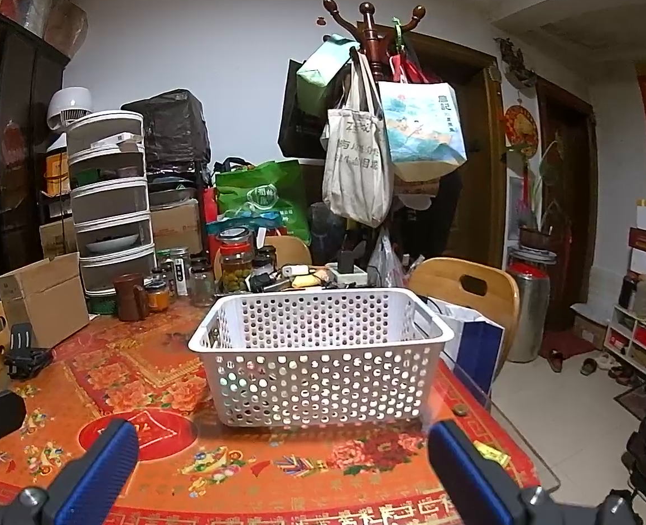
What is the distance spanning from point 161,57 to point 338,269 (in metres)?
1.542

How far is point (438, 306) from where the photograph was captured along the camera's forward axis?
0.956 meters

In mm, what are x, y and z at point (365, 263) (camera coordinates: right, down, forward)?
(162, 2, 1318)

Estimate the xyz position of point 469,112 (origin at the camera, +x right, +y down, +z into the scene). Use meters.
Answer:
(1.086, -1.132, 2.192)

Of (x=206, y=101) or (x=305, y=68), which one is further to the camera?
(x=206, y=101)

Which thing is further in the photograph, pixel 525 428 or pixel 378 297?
pixel 525 428

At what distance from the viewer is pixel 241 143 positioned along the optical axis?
1704 mm

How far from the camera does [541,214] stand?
7.107ft

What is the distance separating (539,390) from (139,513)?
211.0 centimetres

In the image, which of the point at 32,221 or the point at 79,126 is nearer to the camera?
the point at 79,126

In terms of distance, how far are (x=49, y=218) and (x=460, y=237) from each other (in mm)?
2583

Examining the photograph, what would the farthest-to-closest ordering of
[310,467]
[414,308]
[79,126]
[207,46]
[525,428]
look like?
1. [207,46]
2. [525,428]
3. [79,126]
4. [414,308]
5. [310,467]

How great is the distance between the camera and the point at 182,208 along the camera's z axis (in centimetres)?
129.6

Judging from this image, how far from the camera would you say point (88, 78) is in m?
1.389

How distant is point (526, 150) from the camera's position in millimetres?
2107

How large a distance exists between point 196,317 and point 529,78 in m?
2.766

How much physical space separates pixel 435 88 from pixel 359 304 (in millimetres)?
897

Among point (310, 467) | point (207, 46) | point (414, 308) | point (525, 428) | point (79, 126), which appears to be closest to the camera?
point (310, 467)

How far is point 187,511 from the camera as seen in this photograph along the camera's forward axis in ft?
0.844

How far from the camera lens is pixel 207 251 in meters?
1.426

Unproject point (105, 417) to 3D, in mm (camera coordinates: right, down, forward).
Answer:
(-326, 223, 400)

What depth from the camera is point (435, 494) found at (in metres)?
0.286

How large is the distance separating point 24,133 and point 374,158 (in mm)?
1503
